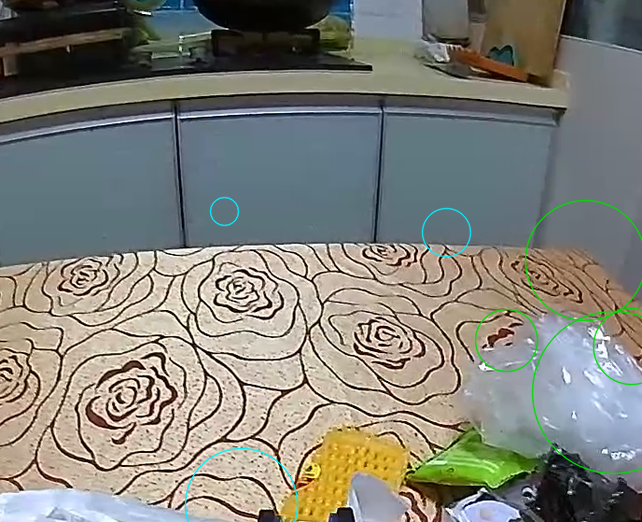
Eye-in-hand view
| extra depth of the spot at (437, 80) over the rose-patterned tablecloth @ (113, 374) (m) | 0.684 |
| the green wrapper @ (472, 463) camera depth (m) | 0.239 |
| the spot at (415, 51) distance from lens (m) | 1.520 |
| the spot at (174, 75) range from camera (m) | 0.945 |
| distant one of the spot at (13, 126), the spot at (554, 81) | spot at (554, 81) |
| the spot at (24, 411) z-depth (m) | 0.303 |
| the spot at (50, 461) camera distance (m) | 0.267 |
